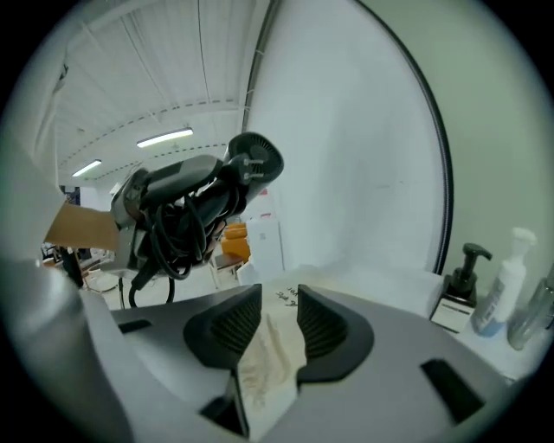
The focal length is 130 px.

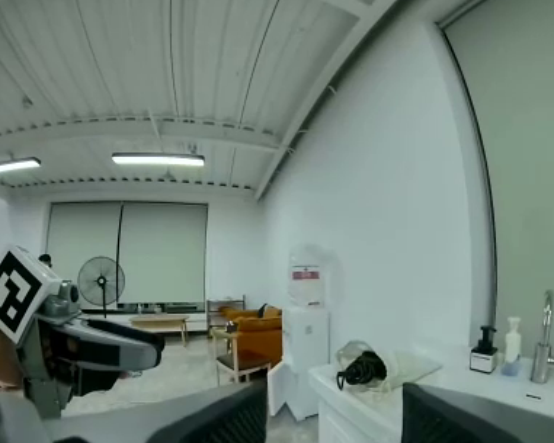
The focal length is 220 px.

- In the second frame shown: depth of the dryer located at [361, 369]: 43 centimeters
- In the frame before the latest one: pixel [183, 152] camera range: 337 centimeters
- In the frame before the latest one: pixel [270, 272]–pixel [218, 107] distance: 281 centimeters
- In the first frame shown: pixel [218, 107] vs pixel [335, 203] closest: pixel [335, 203]
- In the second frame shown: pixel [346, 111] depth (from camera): 168 centimeters
